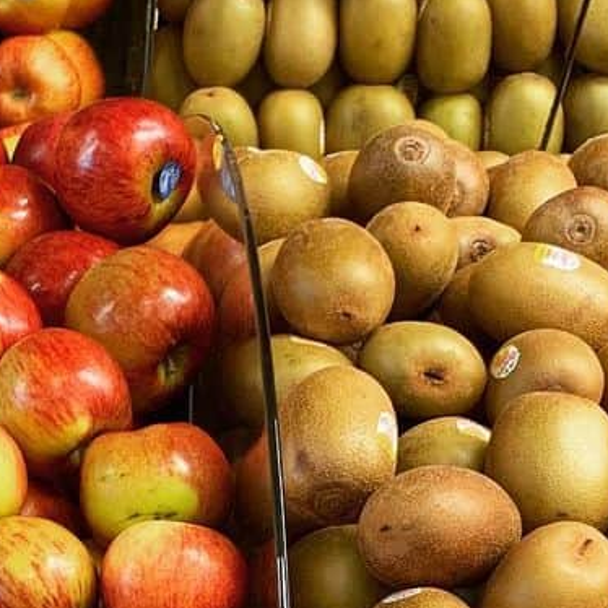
closest to lens, the point at (361, 314) or the brown fuzzy kiwifruit at (436, 529) ... brown fuzzy kiwifruit at (436, 529)
the point at (142, 590) depth (mm) ... 764
the point at (545, 462) depth estimate (mm) ... 752
depth reading for the point at (564, 566) (mm) ... 702
